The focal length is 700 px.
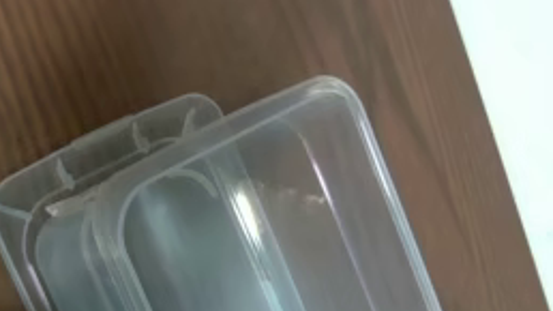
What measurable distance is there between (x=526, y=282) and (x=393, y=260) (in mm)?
267

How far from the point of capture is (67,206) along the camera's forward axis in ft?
0.963

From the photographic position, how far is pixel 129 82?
1.163 feet

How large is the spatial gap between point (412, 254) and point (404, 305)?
27 millimetres

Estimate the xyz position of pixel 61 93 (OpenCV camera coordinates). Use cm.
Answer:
(-10.3, -3.1, 32.8)

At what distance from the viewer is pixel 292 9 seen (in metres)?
0.437

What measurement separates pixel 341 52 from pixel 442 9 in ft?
0.349

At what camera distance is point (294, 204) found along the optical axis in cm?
34.5

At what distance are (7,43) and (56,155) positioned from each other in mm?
56

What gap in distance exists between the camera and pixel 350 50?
1.521ft

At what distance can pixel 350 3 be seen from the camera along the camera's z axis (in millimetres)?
470

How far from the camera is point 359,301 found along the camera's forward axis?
0.345 metres

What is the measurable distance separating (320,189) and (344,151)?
1.07 inches

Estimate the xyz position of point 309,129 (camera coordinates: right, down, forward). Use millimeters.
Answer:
(12, -10, 306)

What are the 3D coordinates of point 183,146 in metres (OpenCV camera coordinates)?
(-0.033, -0.003, 0.246)

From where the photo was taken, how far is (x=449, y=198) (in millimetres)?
506

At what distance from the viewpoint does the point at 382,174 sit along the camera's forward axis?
1.016 feet
